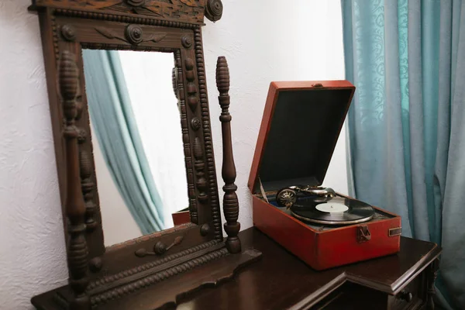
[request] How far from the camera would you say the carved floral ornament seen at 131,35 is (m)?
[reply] roughly 1.39 m
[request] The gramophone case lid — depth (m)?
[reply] roughly 1.80 m
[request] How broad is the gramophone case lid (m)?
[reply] roughly 0.26 m
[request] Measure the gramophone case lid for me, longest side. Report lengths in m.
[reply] roughly 0.43 m
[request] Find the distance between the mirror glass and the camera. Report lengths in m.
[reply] roughly 1.46 m
